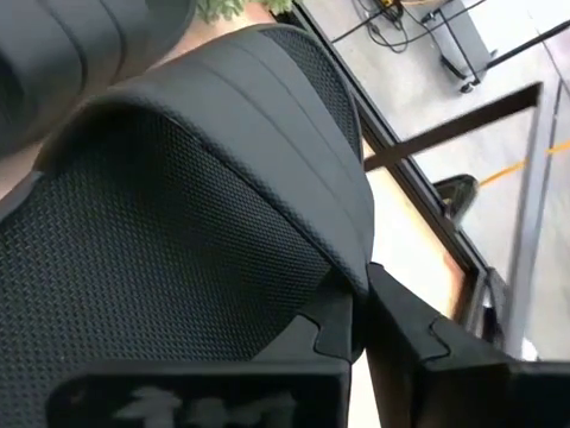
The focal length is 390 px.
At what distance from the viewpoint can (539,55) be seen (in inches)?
138.61

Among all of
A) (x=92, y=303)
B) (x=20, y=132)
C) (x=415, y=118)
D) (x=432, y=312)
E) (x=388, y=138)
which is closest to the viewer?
(x=432, y=312)

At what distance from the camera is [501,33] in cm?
273.2

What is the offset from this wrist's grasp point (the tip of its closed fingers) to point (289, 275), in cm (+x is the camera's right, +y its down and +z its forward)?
(-1.8, 0.3, 2.5)

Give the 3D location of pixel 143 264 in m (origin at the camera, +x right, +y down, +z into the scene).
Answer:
(-0.043, 0.015, 0.120)

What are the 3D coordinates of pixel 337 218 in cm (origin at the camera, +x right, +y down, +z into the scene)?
(1.4, 0.1, 9.9)

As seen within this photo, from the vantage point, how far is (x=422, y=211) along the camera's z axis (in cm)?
38.3

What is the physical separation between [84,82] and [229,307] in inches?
3.59

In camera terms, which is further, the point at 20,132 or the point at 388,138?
the point at 388,138

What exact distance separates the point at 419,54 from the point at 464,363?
2.59 meters

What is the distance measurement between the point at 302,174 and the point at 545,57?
4.67 meters

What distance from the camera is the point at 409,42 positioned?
2.25m

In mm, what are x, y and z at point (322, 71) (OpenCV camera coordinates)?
(13, -50, 135)

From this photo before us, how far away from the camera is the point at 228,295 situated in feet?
0.42

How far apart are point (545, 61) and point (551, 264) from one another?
89.15 inches

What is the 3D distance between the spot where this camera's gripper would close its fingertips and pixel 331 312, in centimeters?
3.5

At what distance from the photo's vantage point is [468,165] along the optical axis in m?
2.37

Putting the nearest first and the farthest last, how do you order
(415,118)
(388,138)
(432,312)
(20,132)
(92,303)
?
(432,312)
(92,303)
(20,132)
(388,138)
(415,118)

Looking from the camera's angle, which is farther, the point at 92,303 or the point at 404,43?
the point at 404,43

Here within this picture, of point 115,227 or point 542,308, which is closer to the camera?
point 115,227

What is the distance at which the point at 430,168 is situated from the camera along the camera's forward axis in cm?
209.6

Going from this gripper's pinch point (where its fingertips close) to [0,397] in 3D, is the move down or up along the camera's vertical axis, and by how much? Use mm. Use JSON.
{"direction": "down", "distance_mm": 28}

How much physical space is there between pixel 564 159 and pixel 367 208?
4.14 meters

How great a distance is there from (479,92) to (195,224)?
2970mm

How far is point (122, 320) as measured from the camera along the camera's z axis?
0.377 feet

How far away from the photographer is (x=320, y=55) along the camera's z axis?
136mm

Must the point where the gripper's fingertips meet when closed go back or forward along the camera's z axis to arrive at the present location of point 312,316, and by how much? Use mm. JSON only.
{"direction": "back", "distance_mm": 36}
